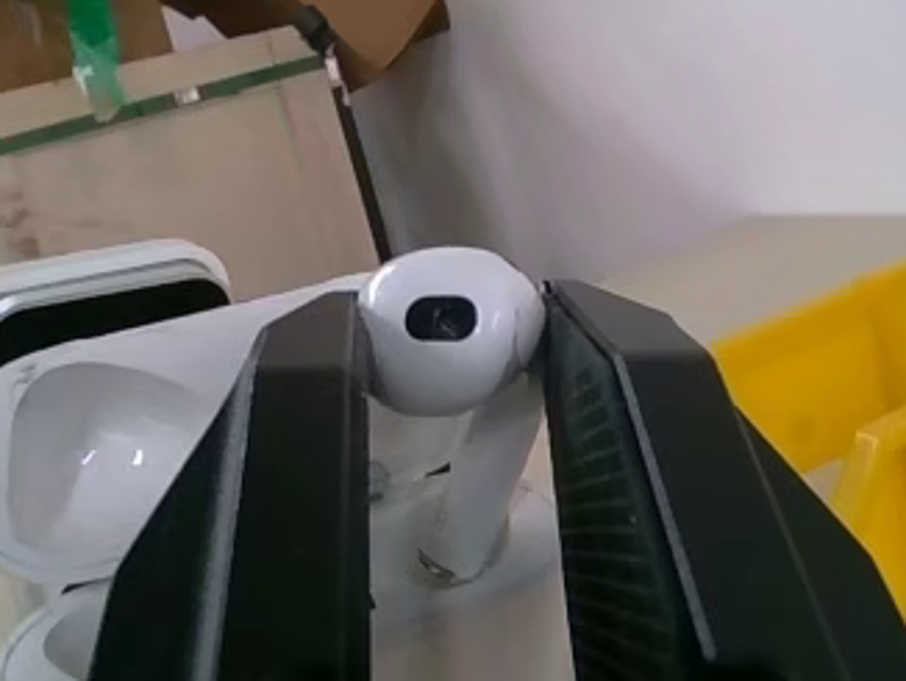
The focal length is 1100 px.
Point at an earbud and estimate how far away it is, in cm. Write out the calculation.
Pixel: (451, 315)
Edges: (441, 247), (468, 409)
Span in pixels = √((468 - 441)² + (409 - 247)²) = 164 px
Real span ≈ 1.4 cm
Depth = focal length × real span / span in pixels = 1100 × 1.4 / 164 = 9.4 cm
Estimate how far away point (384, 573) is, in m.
0.102
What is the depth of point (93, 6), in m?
0.979
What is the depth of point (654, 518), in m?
0.065
